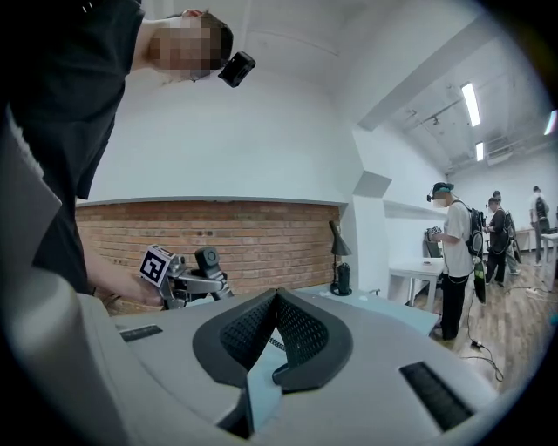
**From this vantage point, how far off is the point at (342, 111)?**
approx. 103 centimeters

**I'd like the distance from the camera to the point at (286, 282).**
approx. 92 centimeters

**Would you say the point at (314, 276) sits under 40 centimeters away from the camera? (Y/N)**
N

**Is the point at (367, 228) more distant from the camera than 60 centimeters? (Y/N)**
Y

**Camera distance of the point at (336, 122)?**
approx. 108 centimeters

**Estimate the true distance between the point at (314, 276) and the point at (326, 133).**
approx. 126 centimeters

